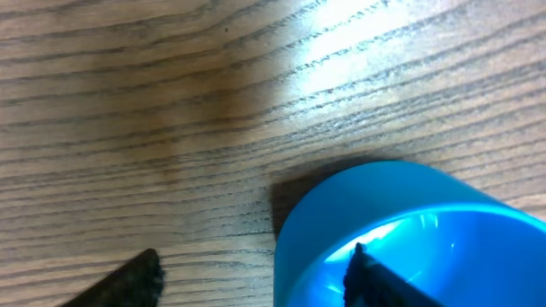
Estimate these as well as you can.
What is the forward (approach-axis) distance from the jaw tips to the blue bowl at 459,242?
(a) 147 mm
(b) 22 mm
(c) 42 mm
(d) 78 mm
b
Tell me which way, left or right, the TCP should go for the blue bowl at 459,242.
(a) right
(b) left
a
